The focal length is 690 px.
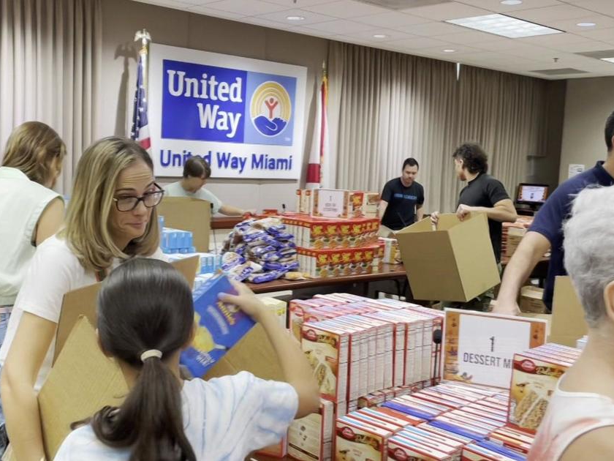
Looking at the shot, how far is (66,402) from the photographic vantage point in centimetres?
129

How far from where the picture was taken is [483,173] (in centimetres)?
497

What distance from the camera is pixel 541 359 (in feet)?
5.11

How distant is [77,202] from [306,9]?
490 cm

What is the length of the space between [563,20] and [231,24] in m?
3.11

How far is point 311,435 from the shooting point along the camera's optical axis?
1633 millimetres

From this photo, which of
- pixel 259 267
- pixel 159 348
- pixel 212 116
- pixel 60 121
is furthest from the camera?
pixel 212 116

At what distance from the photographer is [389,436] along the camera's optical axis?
1.51 meters

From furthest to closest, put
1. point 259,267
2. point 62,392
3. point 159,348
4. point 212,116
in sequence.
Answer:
point 212,116
point 259,267
point 62,392
point 159,348

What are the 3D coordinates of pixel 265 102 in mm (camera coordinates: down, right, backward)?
(-1354, -438, -7308)

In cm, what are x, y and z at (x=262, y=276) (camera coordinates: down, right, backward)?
(26, -25, -393)

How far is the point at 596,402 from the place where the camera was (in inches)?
35.8

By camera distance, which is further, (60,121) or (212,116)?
(212,116)

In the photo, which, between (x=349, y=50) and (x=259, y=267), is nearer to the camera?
(x=259, y=267)

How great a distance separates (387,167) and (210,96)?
275 cm

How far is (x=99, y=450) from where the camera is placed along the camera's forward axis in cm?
104

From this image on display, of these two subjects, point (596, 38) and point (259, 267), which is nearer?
point (259, 267)

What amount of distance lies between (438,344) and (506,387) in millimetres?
206

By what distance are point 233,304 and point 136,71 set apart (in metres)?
5.42

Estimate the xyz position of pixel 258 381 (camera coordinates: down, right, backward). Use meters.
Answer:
(0.27, -0.09, -1.25)

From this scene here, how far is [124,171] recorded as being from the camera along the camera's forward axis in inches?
62.5

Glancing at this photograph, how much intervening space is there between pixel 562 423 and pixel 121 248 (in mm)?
1103

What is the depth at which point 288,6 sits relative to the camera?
19.7ft
